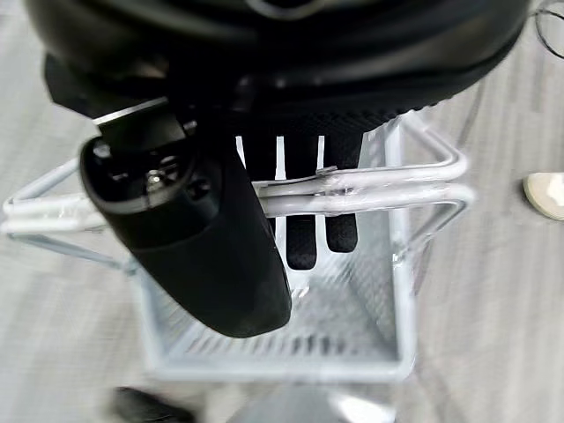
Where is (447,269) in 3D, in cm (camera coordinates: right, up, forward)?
(42.2, -12.5, 67.9)

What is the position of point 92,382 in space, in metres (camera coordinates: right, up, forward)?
(-0.418, -0.360, 0.586)

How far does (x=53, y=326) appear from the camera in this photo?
1.997 feet

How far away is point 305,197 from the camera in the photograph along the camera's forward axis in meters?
0.093

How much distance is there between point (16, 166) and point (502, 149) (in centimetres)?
132.7

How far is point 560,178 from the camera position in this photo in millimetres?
752

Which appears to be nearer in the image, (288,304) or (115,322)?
(288,304)

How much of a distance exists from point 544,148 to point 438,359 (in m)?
0.686

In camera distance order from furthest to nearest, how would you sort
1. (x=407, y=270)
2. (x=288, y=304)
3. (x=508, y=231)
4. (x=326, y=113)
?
(x=508, y=231) → (x=407, y=270) → (x=288, y=304) → (x=326, y=113)

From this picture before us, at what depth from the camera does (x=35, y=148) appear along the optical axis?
2.282 feet

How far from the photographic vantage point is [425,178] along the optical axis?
0.107 m

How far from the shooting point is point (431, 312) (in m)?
0.653

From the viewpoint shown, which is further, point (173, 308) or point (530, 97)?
point (530, 97)

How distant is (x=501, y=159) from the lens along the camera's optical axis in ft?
2.486

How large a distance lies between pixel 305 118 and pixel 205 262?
41mm

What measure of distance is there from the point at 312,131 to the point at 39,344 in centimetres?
82.6

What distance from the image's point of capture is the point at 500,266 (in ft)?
2.256

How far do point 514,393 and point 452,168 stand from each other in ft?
2.691

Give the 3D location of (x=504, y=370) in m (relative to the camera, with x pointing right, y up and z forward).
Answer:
(0.533, -0.360, 0.630)

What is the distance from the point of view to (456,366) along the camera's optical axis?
2.059 feet

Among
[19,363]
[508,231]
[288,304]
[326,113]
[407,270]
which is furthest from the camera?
[508,231]

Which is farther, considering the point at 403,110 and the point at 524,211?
the point at 524,211

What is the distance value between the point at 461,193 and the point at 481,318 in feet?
2.378
